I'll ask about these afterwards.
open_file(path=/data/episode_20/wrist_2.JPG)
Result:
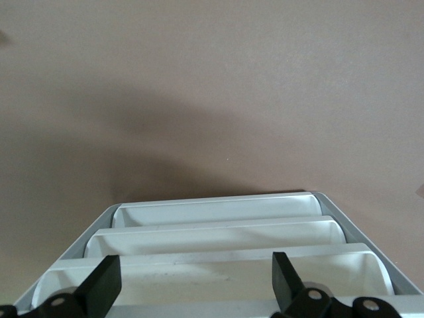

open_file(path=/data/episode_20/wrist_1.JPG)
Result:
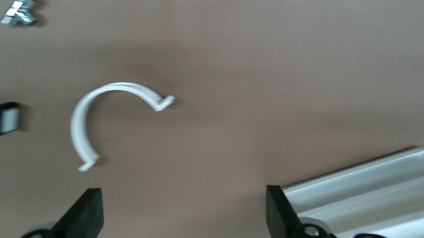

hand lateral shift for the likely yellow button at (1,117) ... 0.31m left
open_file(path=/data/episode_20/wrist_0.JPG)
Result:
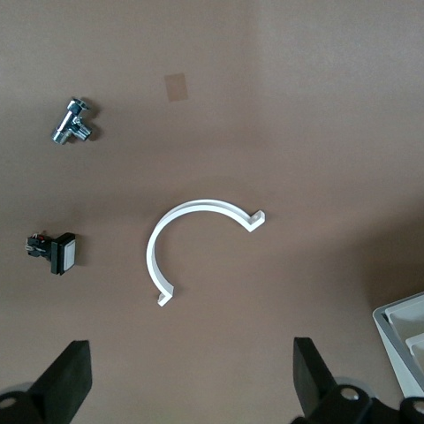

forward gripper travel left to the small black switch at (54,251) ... 0.29m
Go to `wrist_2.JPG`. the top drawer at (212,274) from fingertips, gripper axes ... 0.01m right, 0.03m down, 0.03m forward
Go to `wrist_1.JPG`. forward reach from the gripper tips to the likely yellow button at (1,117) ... 0.27m
